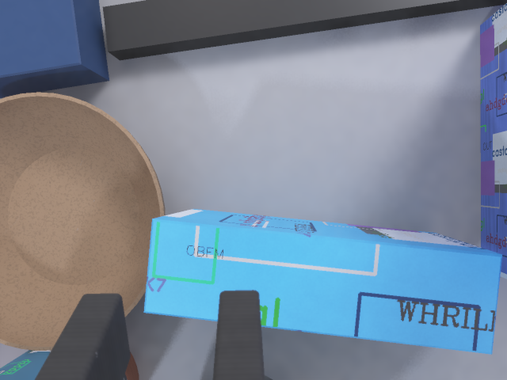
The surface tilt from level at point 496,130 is 90 deg.
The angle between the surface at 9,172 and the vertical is 46 deg.
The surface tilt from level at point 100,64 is 90 deg.
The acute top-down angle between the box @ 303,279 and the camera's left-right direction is 5 deg.
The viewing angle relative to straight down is 5 deg.
